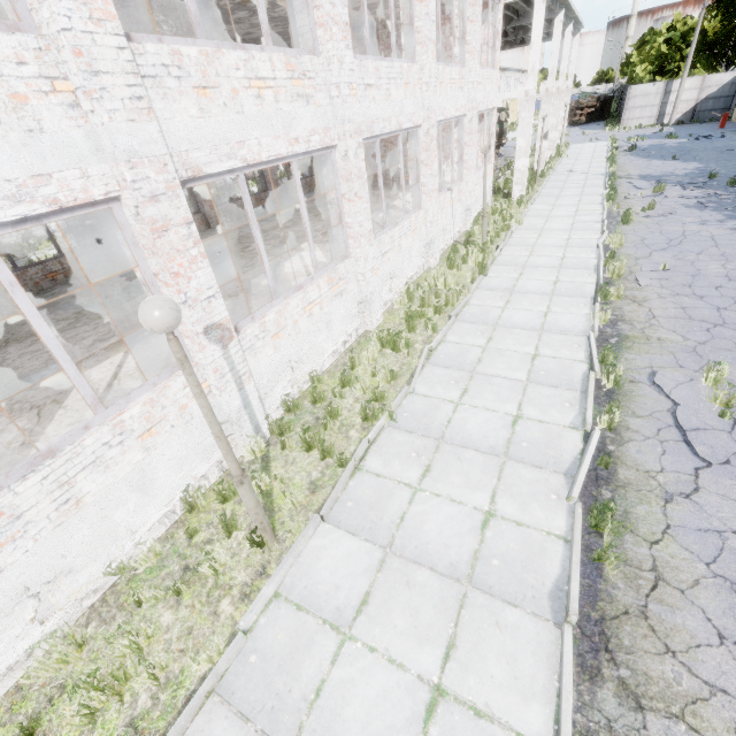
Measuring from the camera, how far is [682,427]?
5520mm

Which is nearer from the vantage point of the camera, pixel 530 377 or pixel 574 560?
pixel 574 560

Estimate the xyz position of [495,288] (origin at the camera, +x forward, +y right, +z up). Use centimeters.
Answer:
(1042, 360, 226)

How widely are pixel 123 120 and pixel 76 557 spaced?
15.7ft

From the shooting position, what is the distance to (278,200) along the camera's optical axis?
19.7 m

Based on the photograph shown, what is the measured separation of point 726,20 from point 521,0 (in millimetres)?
32286

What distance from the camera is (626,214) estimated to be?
13555 mm

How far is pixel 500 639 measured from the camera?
12.0 feet

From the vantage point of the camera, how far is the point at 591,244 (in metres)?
12.4

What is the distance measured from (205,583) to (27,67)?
5.50m

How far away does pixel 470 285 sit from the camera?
35.6 feet

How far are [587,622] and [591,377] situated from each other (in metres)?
4.14

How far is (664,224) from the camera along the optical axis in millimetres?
13109

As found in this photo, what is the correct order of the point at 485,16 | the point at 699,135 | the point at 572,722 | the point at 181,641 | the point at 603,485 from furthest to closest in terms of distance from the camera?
the point at 699,135 > the point at 485,16 > the point at 603,485 > the point at 181,641 > the point at 572,722

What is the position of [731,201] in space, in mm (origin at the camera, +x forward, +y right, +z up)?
(14312, 14156, 6463)

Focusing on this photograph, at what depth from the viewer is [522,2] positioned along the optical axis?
1659 centimetres

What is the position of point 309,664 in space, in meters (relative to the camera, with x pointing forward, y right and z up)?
(3.72, -0.59, -2.99)

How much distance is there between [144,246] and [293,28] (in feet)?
56.2

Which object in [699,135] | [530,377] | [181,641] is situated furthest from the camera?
[699,135]

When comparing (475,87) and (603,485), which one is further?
(475,87)

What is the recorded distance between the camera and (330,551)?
182 inches

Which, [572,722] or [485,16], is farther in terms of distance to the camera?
[485,16]

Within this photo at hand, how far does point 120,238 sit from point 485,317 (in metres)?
7.57
